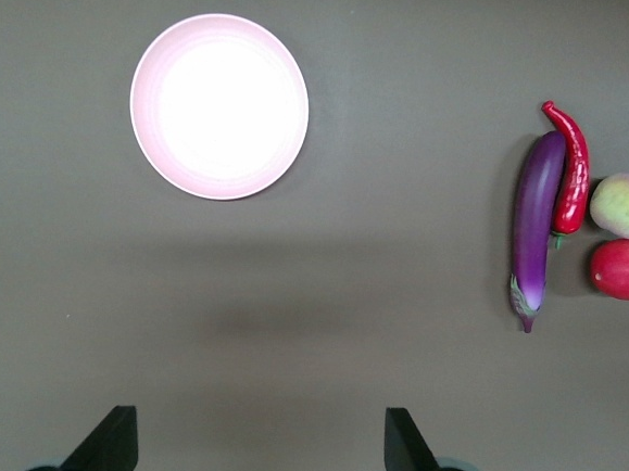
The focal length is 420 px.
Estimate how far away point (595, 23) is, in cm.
48.2
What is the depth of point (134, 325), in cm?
53.9
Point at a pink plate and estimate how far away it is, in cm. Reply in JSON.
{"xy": [218, 92], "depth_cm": 47.7}
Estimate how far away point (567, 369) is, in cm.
57.0
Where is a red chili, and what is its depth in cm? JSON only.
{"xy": [571, 201], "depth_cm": 50.1}
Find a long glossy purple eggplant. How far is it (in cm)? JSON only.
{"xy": [540, 179], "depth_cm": 48.6}
